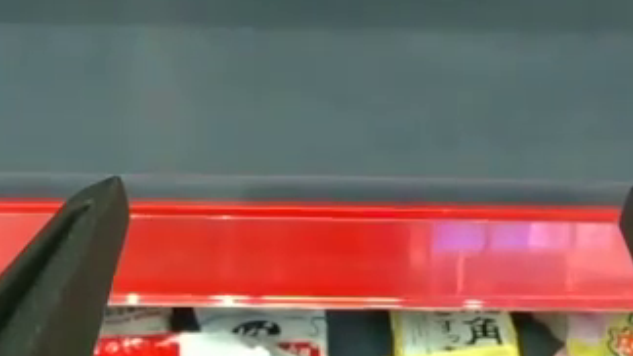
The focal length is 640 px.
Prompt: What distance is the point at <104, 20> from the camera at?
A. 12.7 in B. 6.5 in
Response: A.

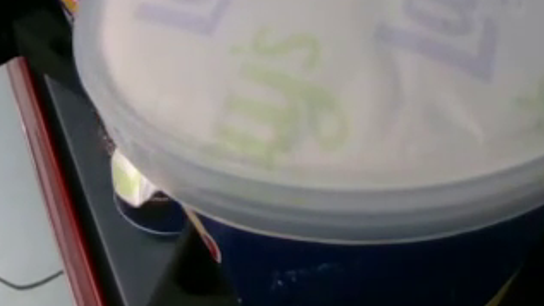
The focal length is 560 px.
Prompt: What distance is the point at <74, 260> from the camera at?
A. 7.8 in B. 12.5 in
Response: B.

